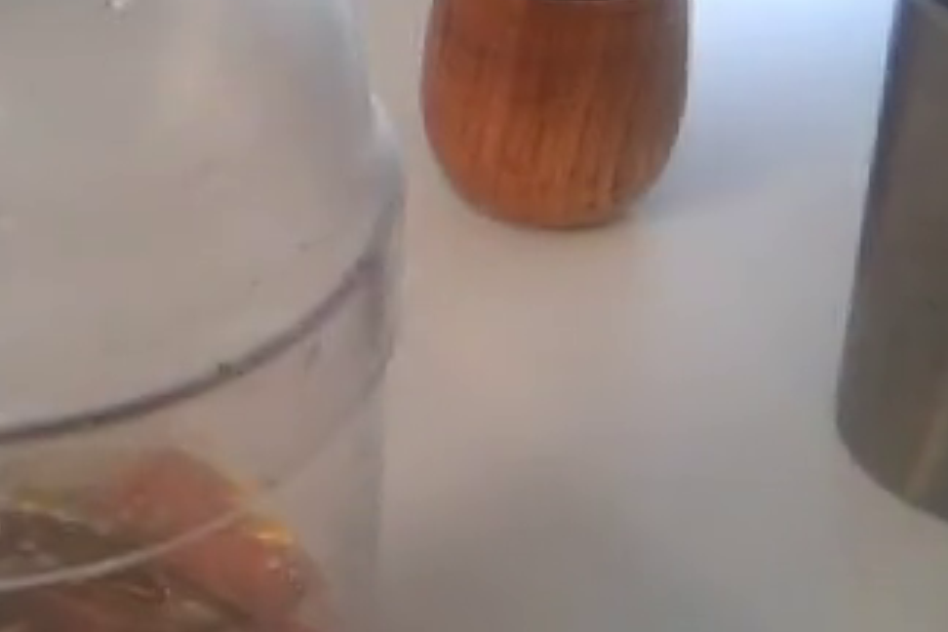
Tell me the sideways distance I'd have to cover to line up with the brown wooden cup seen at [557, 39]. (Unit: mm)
44 mm right
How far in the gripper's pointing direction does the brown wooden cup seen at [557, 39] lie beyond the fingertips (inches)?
10.4 in
